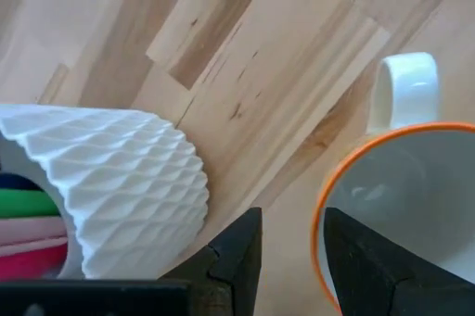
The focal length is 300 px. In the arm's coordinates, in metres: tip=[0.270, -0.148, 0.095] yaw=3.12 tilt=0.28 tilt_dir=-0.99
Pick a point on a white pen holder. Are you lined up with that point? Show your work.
White pen holder: pixel (109, 158)
Going straight down, the gripper lands at: (307, 177)
Offset right in the picture ≈ -0.087 m
Offset up in the picture ≈ 0.021 m
Picture right, in the arm's axes = (cos(yaw), sin(yaw)) = (cos(3.12), sin(3.12)) = (-1.000, 0.022)
Picture up, in the arm's axes = (-sin(yaw), cos(yaw)) = (-0.022, -1.000)
Move = offset right · picture right + offset up · picture up = -0.087 · (-1.000, 0.022) + 0.021 · (-0.022, -1.000) = (0.087, -0.023) m
New position = tip + move = (0.270, -0.148) + (0.087, -0.023) = (0.357, -0.171) m
Distance to move = √(0.087² + (-0.023)²) = 0.090 m
Lined up (within 0.02 m)? 0.090 ≥ 0.02, so no
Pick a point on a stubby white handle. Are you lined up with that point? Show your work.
Stubby white handle: pixel (404, 98)
Going straight down, the gripper lands at: (307, 177)
Offset right in the picture ≈ 0.037 m
Offset up in the picture ≈ 0.045 m
Picture right, in the arm's axes = (cos(yaw), sin(yaw)) = (cos(3.12), sin(3.12)) = (-1.000, 0.022)
Picture up, in the arm's axes = (-sin(yaw), cos(yaw)) = (-0.022, -1.000)
Move = offset right · picture right + offset up · picture up = 0.037 · (-1.000, 0.022) + 0.045 · (-0.022, -1.000) = (-0.038, -0.044) m
New position = tip + move = (0.270, -0.148) + (-0.038, -0.044) = (0.232, -0.192) m
Distance to move = √((-0.038)² + (-0.044)²) = 0.058 m
Lined up (within 0.02 m)? 0.058 ≥ 0.02, so no
